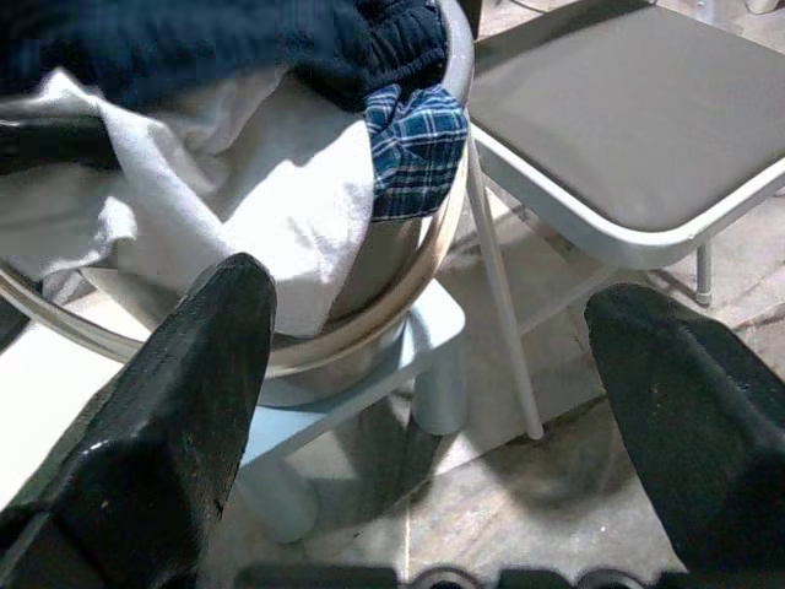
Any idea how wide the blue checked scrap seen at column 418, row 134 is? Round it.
It measures about 5 cm.
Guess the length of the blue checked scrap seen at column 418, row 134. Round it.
About 7 cm.
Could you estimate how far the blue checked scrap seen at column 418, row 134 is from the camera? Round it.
About 24 cm from the camera.
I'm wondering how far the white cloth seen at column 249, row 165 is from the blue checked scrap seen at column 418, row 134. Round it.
About 8 cm, straight-line.
